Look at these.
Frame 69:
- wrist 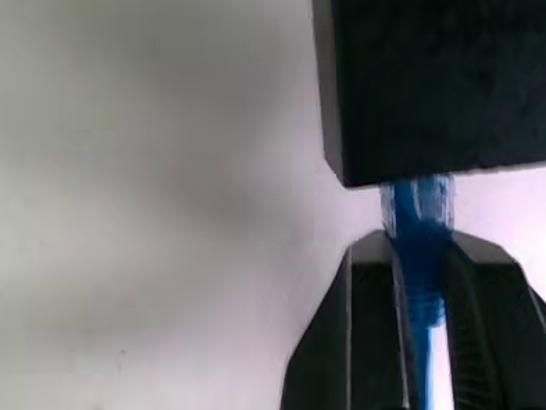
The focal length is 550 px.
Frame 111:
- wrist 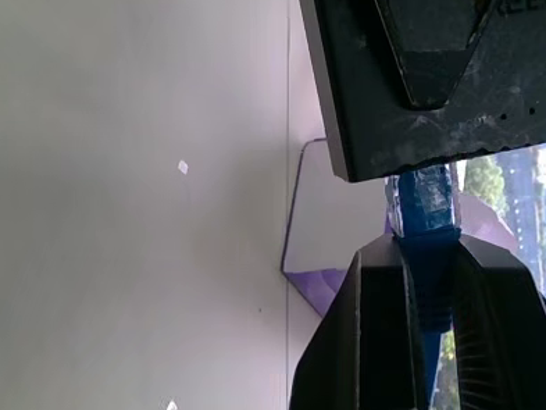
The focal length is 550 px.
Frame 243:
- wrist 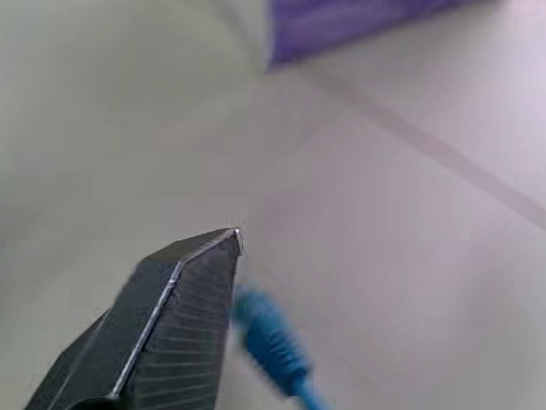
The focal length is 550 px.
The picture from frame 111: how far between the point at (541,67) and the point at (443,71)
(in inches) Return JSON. {"value_in": 0.6}
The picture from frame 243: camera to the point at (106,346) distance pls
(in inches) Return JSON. {"value_in": 2.5}
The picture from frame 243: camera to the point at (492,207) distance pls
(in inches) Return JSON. {"value_in": 6.8}
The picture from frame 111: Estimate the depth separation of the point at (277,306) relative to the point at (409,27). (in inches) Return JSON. {"value_in": 9.8}
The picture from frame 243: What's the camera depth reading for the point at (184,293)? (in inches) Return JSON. {"value_in": 2.9}
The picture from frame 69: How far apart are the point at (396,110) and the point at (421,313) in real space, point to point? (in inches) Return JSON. {"value_in": 1.5}
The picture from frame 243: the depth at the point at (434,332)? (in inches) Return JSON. {"value_in": 5.6}
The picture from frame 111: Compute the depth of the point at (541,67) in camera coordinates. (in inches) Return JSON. {"value_in": 2.9}
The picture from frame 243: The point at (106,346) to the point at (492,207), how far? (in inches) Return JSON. {"value_in": 5.6}
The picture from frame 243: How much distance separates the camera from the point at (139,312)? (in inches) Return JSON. {"value_in": 2.7}
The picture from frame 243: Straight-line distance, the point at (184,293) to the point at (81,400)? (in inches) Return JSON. {"value_in": 0.8}
